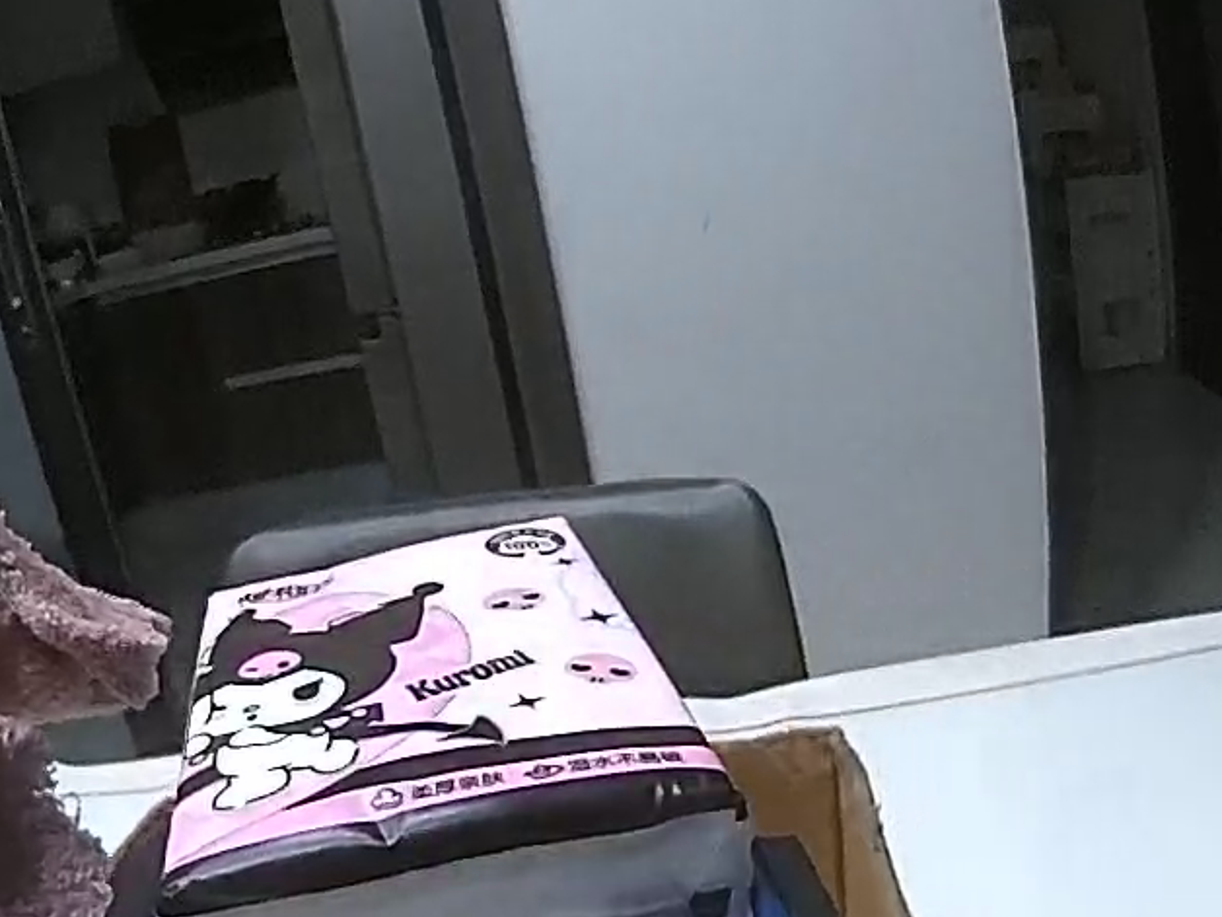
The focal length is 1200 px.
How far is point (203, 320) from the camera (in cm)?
347.3
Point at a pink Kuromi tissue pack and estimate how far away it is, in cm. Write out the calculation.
Pixel: (452, 810)
Endpoints: (169, 840), (704, 738)
Span in the image = sqrt((704 - 169)^2 + (840 - 738)^2) = 545 px
Actual span: about 4.7 cm
Depth = focal length * actual span / span in the image = 1200 * 4.7 / 545 = 10.3 cm
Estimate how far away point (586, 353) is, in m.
1.449
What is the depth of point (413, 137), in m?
1.516
